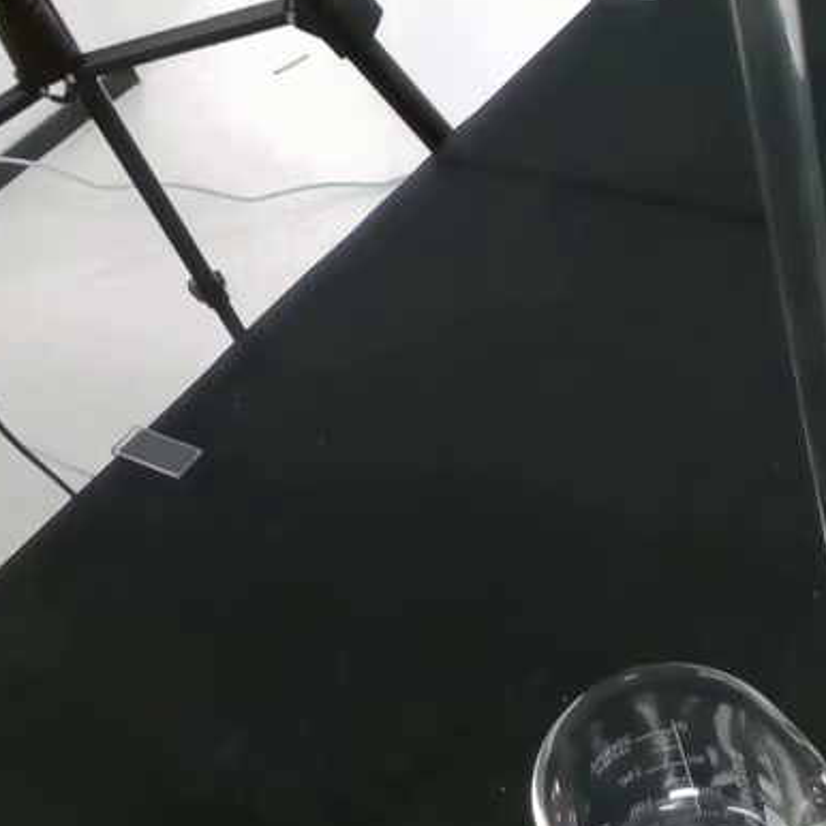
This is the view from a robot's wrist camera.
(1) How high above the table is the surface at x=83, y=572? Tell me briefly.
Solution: Measured up from the table, the surface at x=83, y=572 is at 0.0 centimeters.
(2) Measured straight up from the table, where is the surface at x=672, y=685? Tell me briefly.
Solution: Relative to the table, the height of the surface at x=672, y=685 is 9.3 centimeters.
